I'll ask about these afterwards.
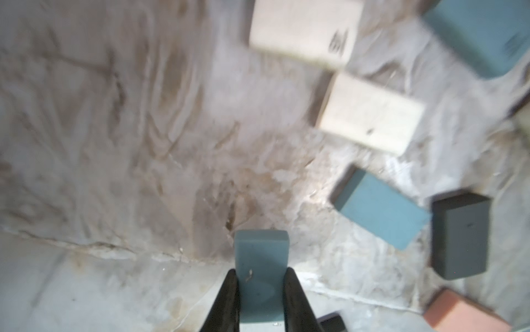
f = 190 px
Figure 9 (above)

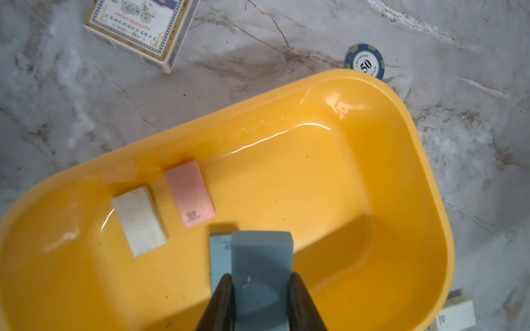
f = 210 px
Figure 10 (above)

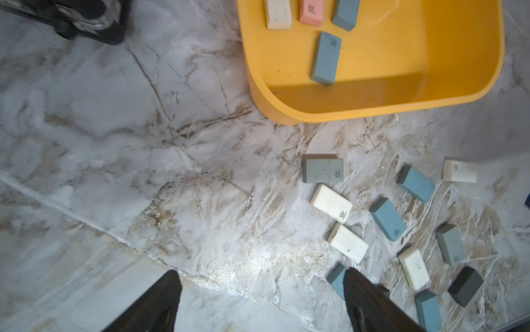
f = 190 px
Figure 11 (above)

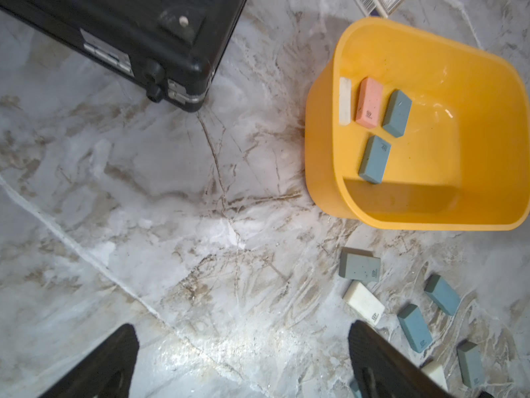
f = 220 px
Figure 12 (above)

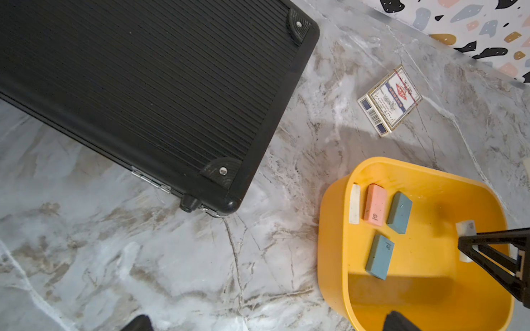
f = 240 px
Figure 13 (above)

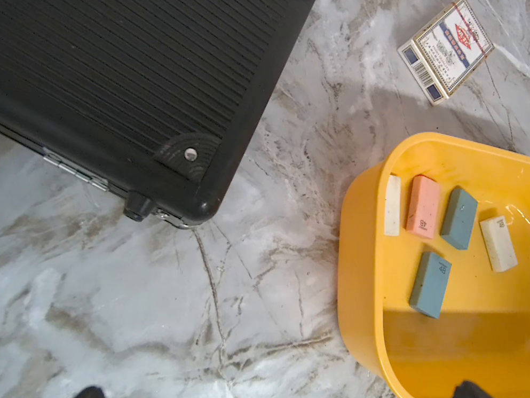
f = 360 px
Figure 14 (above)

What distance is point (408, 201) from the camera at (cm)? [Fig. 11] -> 23.4 cm
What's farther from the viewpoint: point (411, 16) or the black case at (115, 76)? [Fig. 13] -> point (411, 16)
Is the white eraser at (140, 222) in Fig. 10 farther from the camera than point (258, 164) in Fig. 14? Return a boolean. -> false
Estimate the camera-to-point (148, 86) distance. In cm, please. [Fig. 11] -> 17.4 cm
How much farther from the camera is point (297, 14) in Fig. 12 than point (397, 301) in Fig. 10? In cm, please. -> 11.0 cm
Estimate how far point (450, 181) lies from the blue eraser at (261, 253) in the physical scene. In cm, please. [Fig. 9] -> 11.1 cm
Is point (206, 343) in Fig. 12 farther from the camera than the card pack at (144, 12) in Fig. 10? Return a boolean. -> true
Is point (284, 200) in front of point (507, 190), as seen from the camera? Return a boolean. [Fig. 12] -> true
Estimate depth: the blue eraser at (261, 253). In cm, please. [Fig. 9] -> 7.8 cm
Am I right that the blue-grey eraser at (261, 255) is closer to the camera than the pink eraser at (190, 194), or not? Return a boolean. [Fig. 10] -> true
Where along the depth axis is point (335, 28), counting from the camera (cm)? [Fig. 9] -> 7.6 cm
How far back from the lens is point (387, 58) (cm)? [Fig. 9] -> 8.7 cm
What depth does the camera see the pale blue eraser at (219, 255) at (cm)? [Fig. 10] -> 15.8 cm
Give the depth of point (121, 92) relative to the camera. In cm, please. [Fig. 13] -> 18.0 cm
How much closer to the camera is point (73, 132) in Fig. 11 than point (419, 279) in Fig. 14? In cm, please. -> 11.7 cm
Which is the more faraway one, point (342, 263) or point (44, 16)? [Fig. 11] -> point (342, 263)
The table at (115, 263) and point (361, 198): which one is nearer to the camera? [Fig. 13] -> the table at (115, 263)
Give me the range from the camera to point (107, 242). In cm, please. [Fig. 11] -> 17.2 cm
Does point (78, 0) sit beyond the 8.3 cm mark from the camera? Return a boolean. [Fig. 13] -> true
